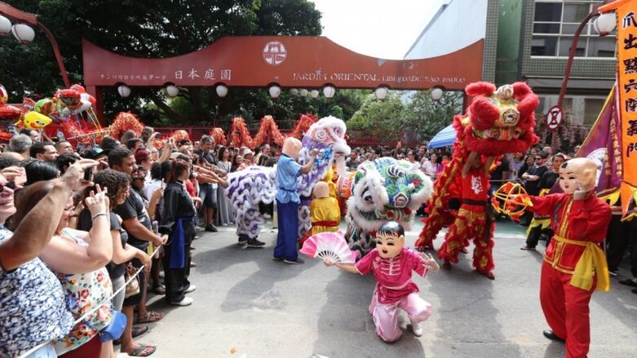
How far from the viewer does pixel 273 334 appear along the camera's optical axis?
325 cm

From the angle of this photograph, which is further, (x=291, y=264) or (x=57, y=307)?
(x=291, y=264)

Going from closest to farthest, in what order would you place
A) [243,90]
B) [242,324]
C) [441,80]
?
[242,324]
[441,80]
[243,90]

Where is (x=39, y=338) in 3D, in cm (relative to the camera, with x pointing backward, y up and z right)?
(-155, -67, -118)

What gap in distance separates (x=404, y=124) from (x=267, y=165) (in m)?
10.0

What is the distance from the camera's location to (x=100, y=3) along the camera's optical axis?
1299 cm

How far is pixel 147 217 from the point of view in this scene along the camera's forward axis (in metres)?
3.08

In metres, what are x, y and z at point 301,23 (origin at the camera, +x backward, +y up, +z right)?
(-16.79, 7.05, -0.78)

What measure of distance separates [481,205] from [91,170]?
160 inches

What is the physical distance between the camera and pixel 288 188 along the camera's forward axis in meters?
5.02

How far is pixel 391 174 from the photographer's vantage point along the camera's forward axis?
4.13 meters

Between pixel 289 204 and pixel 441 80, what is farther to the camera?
pixel 441 80

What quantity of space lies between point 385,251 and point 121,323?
2050 millimetres

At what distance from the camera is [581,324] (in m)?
2.66

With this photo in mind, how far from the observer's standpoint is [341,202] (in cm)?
723

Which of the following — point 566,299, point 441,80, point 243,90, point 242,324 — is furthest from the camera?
point 243,90

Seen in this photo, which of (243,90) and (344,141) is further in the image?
(243,90)

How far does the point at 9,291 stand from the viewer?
1466 mm

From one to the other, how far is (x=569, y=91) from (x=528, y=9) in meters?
3.31

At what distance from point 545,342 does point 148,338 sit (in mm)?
3422

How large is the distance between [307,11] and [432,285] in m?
15.2

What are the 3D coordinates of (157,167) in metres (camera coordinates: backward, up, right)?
(-4.07, 0.13, -1.78)

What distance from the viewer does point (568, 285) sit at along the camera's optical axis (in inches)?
110
